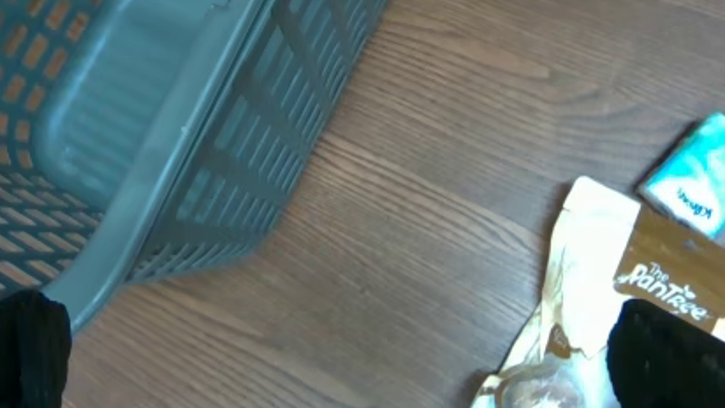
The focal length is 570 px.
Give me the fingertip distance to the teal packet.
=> approx. 382 millimetres
